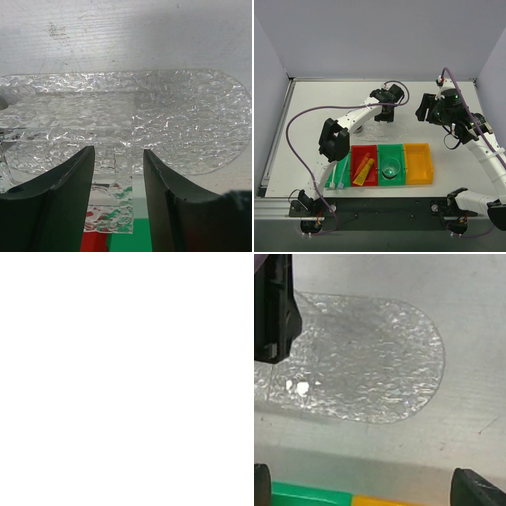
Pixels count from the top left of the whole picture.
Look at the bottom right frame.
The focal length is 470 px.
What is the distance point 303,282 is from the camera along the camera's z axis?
47.5cm

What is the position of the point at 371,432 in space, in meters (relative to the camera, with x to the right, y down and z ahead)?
(-0.008, 0.049, 0.433)

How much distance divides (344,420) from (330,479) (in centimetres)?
5.7

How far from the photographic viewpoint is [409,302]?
444 mm

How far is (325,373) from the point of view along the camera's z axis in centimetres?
45.4

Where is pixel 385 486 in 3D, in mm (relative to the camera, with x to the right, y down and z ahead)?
(5, 97, 422)

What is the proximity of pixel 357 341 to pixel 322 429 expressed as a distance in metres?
0.090

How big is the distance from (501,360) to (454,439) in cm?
8.0

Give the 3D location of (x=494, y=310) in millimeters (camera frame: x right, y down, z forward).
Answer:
(101, -60, 423)

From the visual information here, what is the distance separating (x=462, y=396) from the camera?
0.418 metres

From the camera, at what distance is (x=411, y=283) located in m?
0.447

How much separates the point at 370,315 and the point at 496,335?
0.384 feet

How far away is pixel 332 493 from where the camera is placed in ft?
1.161

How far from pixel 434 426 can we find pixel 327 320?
0.482ft

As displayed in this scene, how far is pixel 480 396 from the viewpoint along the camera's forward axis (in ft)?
1.357

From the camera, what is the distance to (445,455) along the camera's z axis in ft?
1.355

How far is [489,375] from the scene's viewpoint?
1.361 ft
